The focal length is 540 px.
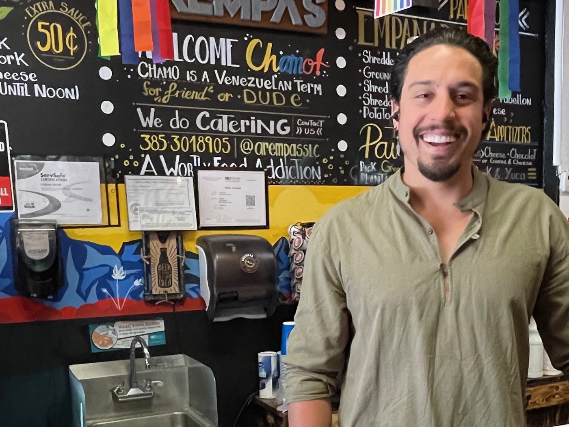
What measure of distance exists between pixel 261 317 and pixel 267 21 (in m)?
1.42

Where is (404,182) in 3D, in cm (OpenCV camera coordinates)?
(31, -7, 165)

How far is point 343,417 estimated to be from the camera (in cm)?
153

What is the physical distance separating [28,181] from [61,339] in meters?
0.71

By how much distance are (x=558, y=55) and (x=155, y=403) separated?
10.0 feet

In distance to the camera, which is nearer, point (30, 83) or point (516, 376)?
point (516, 376)

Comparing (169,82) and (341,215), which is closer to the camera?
(341,215)

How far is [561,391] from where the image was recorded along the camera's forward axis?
2920 millimetres

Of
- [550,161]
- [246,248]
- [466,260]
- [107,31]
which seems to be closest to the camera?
[466,260]

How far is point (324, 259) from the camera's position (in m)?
1.57

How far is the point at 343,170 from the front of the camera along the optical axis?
9.81 feet

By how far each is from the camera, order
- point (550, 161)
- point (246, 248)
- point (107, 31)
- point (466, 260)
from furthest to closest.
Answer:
point (550, 161) → point (246, 248) → point (107, 31) → point (466, 260)

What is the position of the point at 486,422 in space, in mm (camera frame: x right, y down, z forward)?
(485, 532, 1461)

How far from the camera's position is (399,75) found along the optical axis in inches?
65.8

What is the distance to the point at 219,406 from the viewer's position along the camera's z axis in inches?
101

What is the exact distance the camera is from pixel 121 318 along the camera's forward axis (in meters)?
2.35

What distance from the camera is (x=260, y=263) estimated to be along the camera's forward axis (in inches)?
99.3

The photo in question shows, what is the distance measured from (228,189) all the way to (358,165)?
0.75 meters

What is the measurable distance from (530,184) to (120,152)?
2.56 m

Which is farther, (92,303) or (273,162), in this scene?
(273,162)

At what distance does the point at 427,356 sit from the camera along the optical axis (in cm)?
145

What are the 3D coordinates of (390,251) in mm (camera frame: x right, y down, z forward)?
(257, 107, 1517)

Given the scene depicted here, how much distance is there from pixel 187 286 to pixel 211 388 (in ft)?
1.71
